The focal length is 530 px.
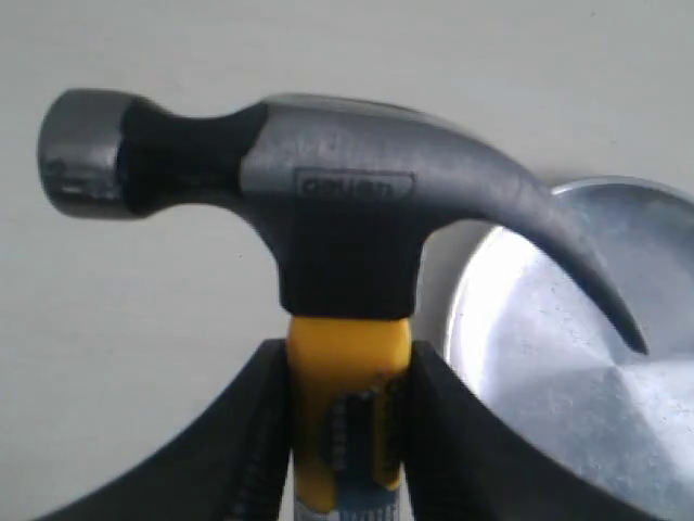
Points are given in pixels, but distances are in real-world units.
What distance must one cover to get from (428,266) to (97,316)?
17.5 cm

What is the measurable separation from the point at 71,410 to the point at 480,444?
9.66 inches

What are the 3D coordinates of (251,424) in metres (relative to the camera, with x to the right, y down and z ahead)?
(-0.014, 0.028, 0.080)

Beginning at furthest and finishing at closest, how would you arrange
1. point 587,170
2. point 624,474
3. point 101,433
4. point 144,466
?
point 587,170 > point 624,474 > point 101,433 > point 144,466

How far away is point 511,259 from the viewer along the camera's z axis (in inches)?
11.54

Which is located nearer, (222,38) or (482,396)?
(482,396)

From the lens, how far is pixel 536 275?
0.297 meters

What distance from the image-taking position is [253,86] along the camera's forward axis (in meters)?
0.305

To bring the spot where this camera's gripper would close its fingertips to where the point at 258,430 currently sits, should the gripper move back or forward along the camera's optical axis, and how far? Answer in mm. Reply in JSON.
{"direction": "back", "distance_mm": 39}

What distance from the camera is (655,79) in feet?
1.114

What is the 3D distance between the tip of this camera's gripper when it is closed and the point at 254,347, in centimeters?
16.7

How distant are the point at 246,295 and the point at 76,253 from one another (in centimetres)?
8.9

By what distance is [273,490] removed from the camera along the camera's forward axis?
0.095 metres

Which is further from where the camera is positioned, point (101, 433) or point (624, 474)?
point (624, 474)

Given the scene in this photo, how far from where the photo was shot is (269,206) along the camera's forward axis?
0.084 meters

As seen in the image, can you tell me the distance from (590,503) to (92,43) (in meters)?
0.320

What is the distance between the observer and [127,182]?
8.4 cm

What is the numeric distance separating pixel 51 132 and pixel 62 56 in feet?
0.826

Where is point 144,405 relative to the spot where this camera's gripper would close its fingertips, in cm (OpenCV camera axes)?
(-10.1, 5.2, 14.6)

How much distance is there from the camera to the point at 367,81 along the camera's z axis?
0.315m

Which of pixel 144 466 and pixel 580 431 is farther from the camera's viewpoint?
pixel 580 431

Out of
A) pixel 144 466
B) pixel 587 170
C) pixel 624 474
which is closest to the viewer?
pixel 144 466

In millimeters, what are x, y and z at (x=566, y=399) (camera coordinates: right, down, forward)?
(119, 88, 290)

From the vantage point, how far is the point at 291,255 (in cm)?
9.0

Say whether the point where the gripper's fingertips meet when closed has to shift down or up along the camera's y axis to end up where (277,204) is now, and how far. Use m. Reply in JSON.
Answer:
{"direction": "up", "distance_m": 0.037}

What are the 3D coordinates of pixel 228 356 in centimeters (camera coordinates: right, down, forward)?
(-6.0, 6.2, 27.5)

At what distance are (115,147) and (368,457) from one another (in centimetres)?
7.2
